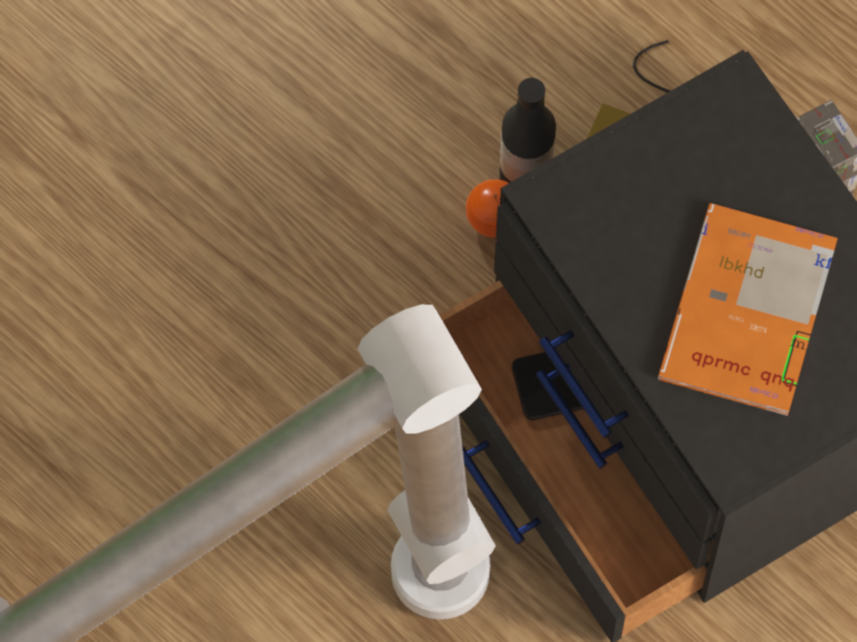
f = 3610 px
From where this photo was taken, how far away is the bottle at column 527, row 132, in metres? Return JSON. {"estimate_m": 3.96}
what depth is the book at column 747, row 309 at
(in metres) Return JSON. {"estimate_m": 3.72}
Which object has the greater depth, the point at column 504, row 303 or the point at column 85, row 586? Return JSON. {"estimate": "point at column 504, row 303"}
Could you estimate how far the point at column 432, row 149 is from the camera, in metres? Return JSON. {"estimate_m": 4.13}
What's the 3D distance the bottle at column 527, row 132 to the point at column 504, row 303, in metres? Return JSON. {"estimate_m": 0.21}
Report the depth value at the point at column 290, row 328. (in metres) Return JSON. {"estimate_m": 4.05}
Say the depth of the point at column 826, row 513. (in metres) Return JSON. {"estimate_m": 3.89}
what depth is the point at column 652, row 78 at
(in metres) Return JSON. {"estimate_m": 4.16}
